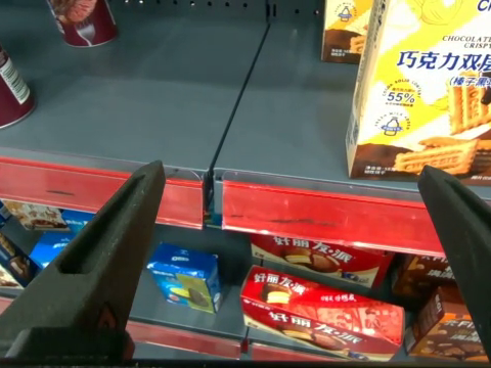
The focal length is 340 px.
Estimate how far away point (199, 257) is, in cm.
54.8
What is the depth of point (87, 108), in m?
0.321
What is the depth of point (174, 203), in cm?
27.5
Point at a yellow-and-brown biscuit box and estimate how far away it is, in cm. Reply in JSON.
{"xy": [480, 66], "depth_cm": 18.2}
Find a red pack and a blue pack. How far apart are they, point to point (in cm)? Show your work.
Red pack: pixel (329, 318), depth ≈ 49.5 cm
Blue pack: pixel (182, 267), depth ≈ 53.6 cm
Offset in the image plane ≈ 23.8 cm
Depth offset = 53.6 - 49.5 = 4.1 cm
Distance = √(offset in the image plane² + depth offset²) = √(23.8² + 4.1²) = 24.2 cm
